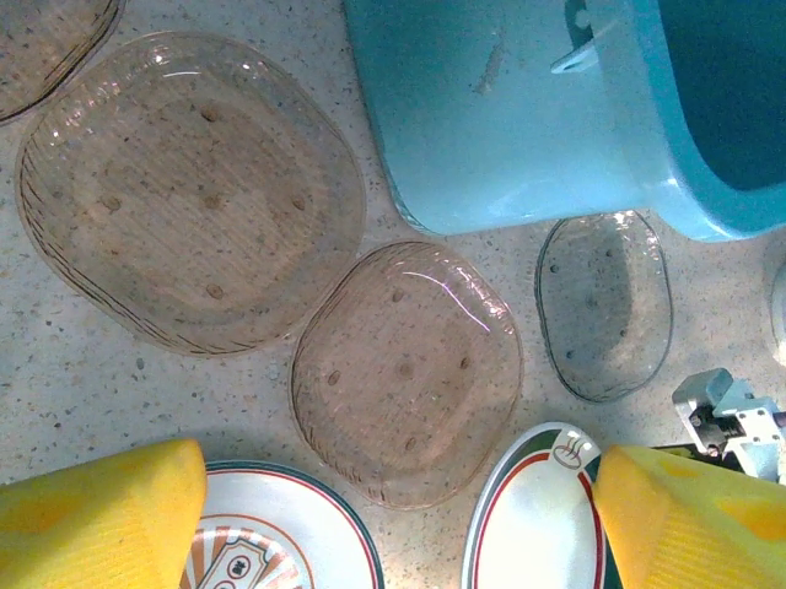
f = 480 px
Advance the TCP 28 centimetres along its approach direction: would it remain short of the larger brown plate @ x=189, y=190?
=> no
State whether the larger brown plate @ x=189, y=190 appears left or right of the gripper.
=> left
